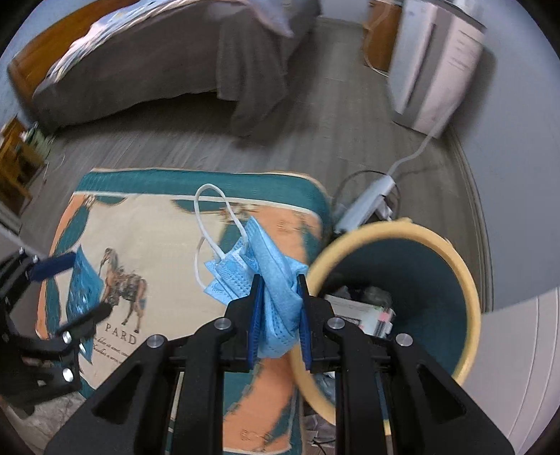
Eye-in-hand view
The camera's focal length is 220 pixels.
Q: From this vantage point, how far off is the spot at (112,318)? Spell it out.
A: Nine inches
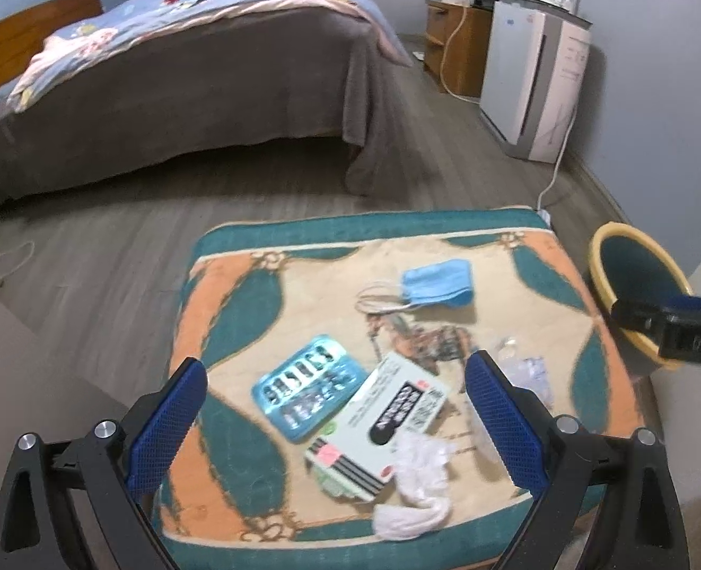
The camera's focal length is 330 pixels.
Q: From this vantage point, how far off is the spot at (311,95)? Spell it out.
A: Twenty-seven inches
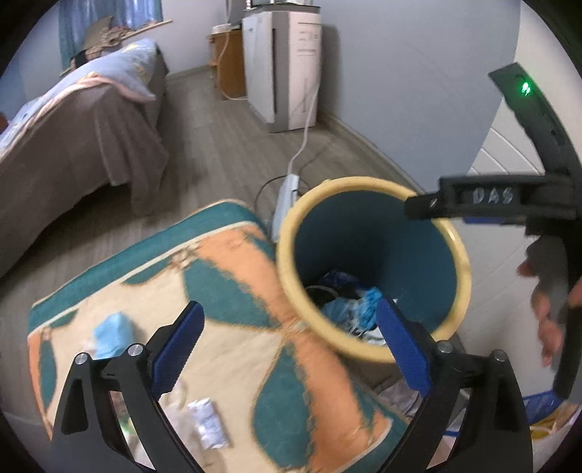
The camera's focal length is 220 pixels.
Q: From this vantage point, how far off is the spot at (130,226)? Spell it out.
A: Twenty-four inches
